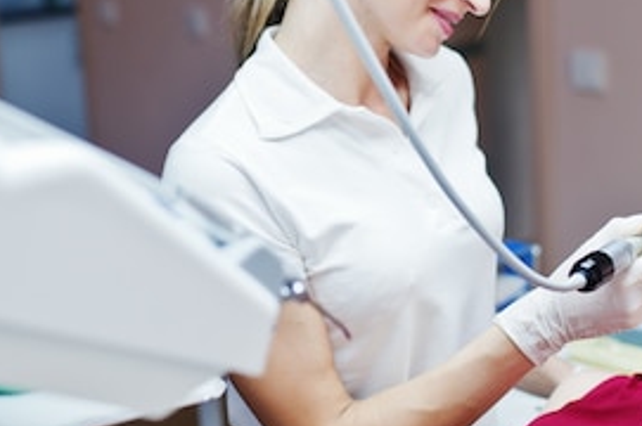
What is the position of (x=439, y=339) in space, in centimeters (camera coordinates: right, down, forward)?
(12, 13, 128)

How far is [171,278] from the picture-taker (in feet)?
1.61

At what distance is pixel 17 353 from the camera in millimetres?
470

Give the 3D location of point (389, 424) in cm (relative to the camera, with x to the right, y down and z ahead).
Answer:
(6, 19, 115)

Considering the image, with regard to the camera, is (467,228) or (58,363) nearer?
(58,363)

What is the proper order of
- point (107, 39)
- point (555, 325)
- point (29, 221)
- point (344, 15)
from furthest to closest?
point (107, 39)
point (555, 325)
point (344, 15)
point (29, 221)

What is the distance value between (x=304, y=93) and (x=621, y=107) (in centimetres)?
177

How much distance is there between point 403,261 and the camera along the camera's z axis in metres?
1.21

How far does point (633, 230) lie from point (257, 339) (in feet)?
2.49

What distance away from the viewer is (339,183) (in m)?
1.24

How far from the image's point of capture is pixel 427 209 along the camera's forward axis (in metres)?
1.27

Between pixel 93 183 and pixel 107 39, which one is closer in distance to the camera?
pixel 93 183

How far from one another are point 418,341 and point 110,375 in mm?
791

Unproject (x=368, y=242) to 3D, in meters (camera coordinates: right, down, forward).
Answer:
(0.05, 0.03, 1.20)

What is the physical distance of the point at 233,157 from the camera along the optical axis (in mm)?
1180

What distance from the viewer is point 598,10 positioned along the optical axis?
112 inches

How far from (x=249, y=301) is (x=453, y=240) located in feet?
2.46

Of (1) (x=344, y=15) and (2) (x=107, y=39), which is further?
(2) (x=107, y=39)

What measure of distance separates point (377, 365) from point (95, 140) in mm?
3511

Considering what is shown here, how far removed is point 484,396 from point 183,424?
2.28 meters

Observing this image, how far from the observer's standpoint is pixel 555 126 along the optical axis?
3.00 metres

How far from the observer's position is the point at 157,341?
1.63ft

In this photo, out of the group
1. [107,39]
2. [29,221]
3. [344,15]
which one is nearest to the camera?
[29,221]
